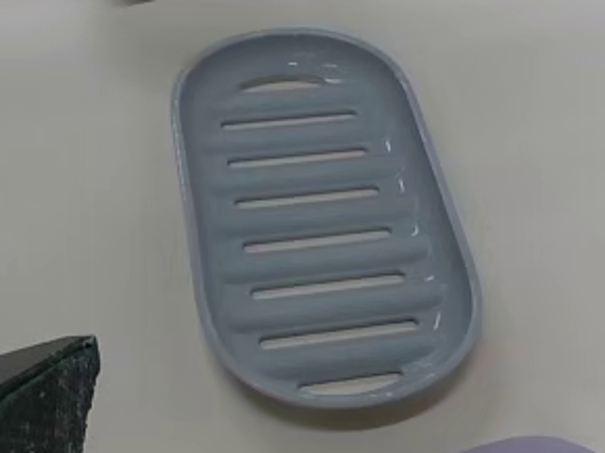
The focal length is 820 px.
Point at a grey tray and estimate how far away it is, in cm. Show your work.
Pixel: (332, 270)
Opposite edges: (190, 251), (445, 187)
Span in the image = √((445 − 190)² + (251 − 187)²) = 263 px
Physical span ≈ 5.2 cm
Distance = focal length × physical span / span in the image = 820 × 5.2 / 263 = 16.2 cm
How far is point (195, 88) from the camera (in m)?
0.17
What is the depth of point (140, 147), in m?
0.17
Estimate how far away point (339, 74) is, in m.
0.18
